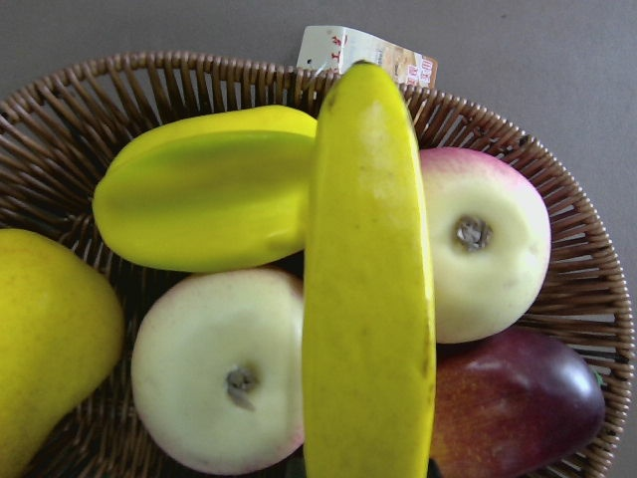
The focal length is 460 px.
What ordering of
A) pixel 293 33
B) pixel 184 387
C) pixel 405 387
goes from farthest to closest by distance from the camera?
pixel 293 33 → pixel 184 387 → pixel 405 387

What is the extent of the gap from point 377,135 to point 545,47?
0.193m

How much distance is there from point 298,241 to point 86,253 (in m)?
0.111

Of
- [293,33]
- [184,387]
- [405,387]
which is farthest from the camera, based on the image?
[293,33]

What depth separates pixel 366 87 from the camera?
12.4cm

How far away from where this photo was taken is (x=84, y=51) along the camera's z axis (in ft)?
0.747

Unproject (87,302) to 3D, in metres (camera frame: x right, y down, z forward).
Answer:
(-0.084, 0.023, 0.167)

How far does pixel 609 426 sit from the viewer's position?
0.673ft

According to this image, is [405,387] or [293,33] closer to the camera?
[405,387]

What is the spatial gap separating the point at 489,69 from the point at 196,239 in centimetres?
18.5

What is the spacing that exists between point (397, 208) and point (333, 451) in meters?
0.060

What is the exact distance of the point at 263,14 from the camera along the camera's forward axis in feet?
0.780

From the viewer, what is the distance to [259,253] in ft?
0.551

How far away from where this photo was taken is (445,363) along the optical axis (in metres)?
0.188

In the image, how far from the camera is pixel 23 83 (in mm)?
224

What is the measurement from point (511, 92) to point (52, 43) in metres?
0.238

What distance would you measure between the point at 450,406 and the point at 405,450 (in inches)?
3.25

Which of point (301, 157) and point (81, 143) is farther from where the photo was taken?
point (81, 143)

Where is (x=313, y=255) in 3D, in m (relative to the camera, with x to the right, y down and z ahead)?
(-0.002, 0.005, 0.118)

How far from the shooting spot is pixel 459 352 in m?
0.190

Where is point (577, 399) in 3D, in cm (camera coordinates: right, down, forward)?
(10.1, 6.3, 17.9)

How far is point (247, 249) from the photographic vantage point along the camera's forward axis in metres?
0.167
